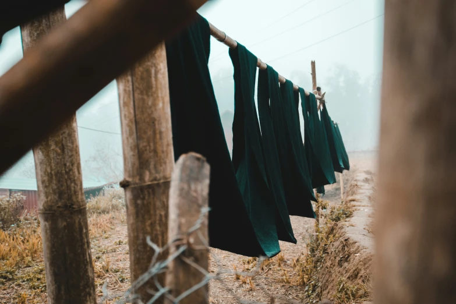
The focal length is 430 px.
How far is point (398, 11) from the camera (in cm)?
67.6
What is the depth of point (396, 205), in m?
0.665
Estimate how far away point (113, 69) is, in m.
0.766
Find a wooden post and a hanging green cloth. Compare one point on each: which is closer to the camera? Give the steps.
Wooden post: at (147, 158), depth ≈ 97.3 cm
Hanging green cloth: at (206, 138), depth ≈ 147.5 cm
Depths: 97.3 < 147.5
Closer to the camera: wooden post
